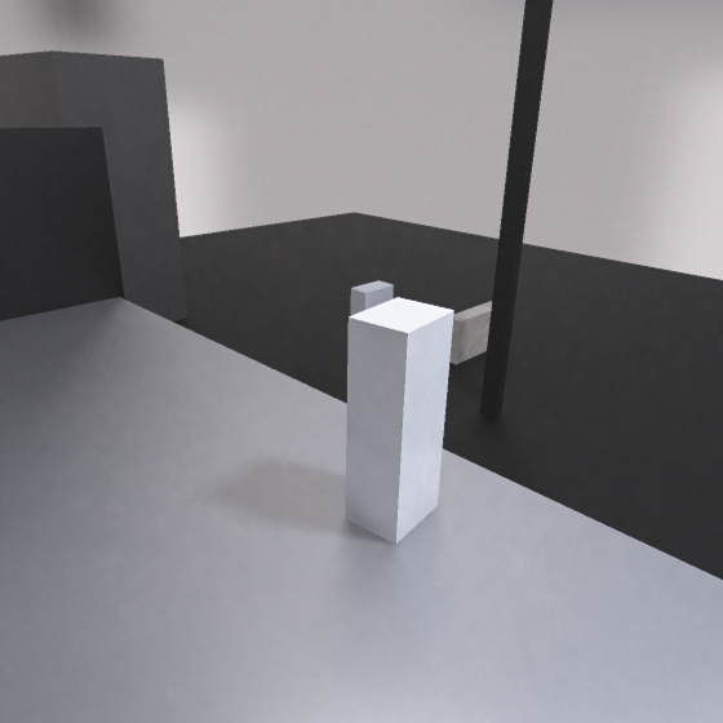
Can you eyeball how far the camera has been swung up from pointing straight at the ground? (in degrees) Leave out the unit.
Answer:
67
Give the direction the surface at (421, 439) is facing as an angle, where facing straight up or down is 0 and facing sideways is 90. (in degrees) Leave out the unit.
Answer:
90
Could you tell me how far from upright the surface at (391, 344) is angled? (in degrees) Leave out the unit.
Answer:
0
